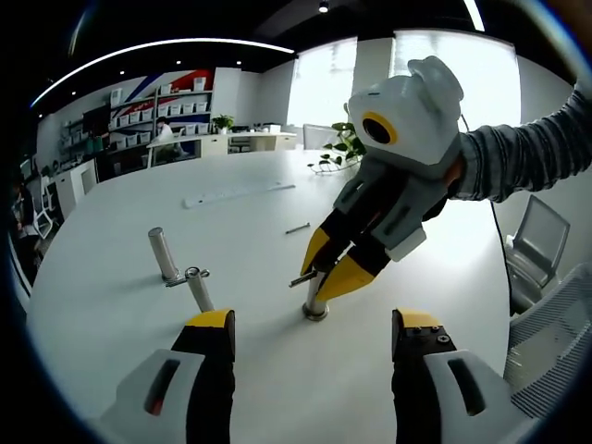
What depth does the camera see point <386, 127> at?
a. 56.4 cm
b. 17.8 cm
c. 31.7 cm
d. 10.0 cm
d
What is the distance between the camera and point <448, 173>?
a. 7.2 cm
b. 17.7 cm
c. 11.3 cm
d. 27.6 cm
c
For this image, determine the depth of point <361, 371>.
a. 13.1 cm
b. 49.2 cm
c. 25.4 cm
a
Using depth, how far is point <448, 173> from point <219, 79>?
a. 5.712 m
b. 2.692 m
a
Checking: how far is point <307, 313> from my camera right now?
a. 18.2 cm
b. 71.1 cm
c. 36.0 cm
a
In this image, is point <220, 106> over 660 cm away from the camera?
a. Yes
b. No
b
